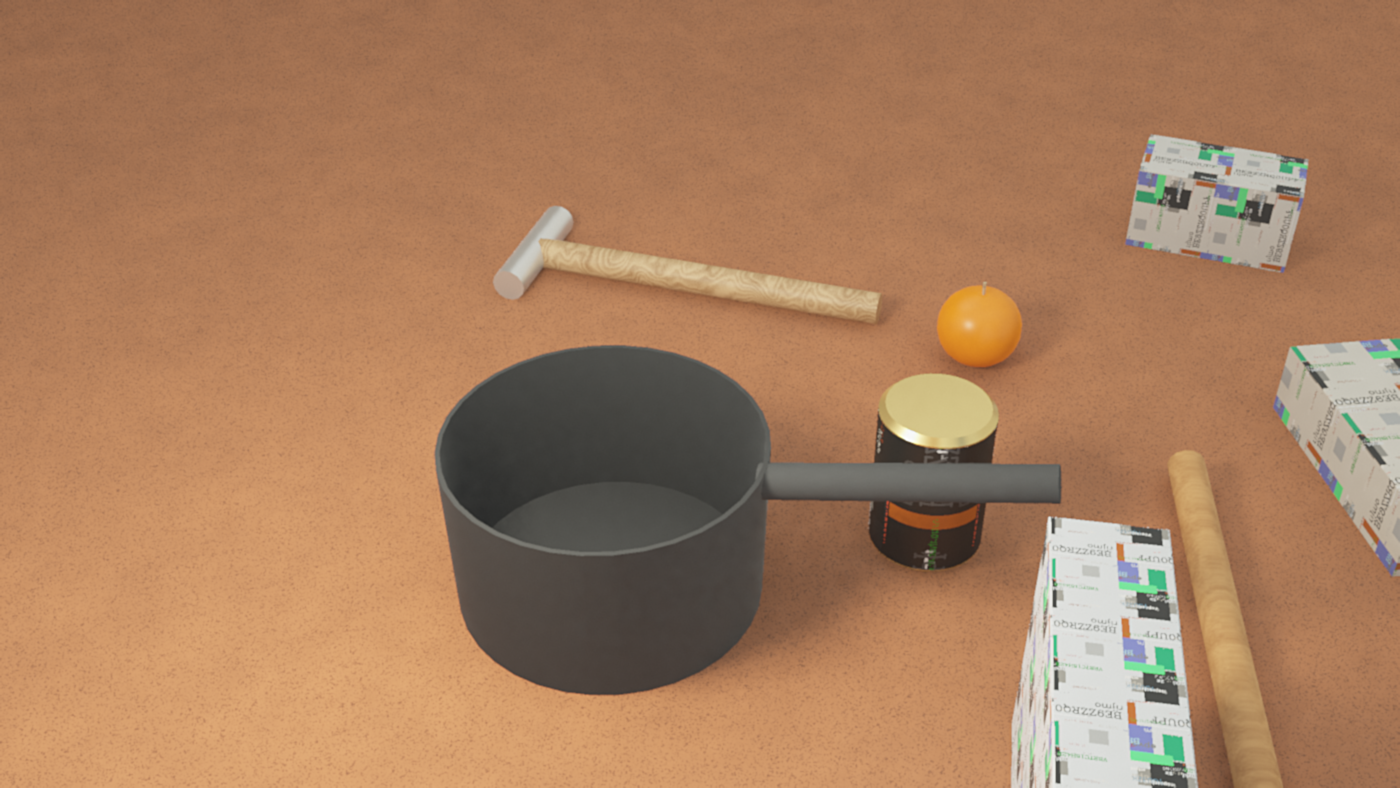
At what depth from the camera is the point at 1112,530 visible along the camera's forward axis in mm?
771

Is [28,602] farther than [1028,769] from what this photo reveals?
Yes

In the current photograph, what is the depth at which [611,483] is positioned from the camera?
3.419 feet

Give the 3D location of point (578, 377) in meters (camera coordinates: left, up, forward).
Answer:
(0.079, 0.011, 0.990)

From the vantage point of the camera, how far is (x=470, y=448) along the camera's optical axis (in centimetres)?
95.6

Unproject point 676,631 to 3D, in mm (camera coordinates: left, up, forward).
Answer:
(14, -137, 874)

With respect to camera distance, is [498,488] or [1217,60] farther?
[1217,60]

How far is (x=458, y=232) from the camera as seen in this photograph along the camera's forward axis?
1.32 meters

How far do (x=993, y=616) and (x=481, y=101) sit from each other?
83.0 cm

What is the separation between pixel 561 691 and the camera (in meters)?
0.90

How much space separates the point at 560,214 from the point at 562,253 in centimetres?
5.9

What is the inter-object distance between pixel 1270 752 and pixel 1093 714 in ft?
0.70

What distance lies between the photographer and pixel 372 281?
1.26m

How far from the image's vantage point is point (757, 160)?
4.670 feet

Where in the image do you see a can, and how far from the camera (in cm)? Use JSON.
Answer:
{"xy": [932, 435], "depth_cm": 91.3}

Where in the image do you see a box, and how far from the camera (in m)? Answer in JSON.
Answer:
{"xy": [1217, 202], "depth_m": 1.247}

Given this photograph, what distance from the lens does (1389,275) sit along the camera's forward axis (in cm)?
125.8

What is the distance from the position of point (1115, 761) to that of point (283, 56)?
1.26 metres

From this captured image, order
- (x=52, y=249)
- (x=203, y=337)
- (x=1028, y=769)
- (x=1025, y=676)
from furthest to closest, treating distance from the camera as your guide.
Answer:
(x=52, y=249) → (x=203, y=337) → (x=1025, y=676) → (x=1028, y=769)
